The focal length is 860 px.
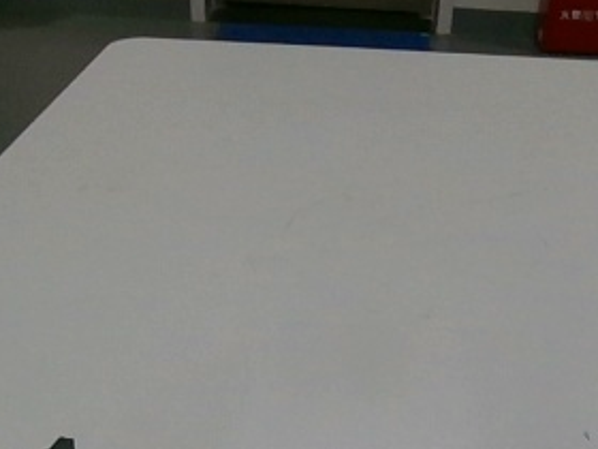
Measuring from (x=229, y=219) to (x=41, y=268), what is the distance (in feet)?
0.356

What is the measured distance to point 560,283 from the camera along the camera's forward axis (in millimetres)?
427

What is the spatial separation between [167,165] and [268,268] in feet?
0.488

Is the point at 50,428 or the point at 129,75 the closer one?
the point at 50,428

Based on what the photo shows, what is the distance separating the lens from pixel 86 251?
452 mm

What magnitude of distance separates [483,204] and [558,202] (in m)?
0.048

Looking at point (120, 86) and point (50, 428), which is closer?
point (50, 428)

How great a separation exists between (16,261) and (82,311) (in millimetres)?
63

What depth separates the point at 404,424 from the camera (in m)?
0.324

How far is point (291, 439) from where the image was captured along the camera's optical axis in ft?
1.036

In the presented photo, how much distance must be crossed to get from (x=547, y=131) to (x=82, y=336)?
0.391m

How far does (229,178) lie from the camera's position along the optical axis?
540 millimetres

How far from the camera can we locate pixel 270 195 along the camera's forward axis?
0.518 metres

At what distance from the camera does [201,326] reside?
387mm

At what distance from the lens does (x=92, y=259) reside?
0.442m

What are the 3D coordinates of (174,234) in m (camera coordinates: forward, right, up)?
(0.472, -0.068, -0.006)

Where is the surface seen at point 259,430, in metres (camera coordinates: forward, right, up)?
(0.320, -0.015, -0.078)

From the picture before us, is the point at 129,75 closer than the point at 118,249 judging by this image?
No

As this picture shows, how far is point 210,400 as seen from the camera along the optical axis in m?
0.337

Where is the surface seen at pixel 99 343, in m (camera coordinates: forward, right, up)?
(0.373, -0.087, -0.052)

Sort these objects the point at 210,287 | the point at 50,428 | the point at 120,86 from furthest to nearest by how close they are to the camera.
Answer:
the point at 120,86
the point at 210,287
the point at 50,428

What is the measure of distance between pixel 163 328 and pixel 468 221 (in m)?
0.197

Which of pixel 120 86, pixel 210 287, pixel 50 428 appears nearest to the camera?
pixel 50 428
